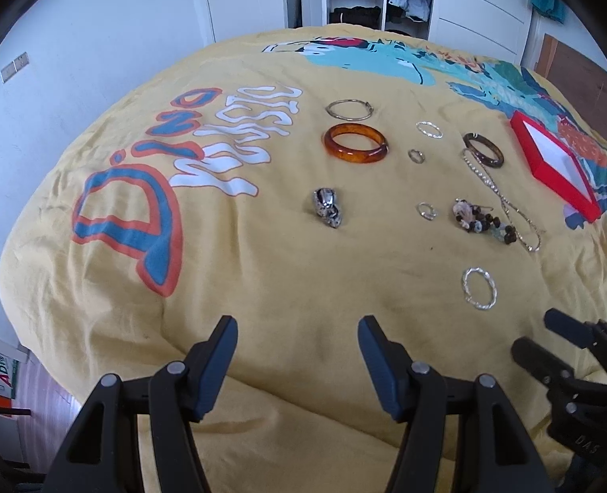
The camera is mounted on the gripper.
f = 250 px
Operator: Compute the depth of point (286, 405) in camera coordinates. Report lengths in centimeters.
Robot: approximately 12 cm
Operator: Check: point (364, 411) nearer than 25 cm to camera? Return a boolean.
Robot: true
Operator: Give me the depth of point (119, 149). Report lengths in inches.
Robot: approximately 11 in
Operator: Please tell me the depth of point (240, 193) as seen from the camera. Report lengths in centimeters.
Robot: approximately 20 cm
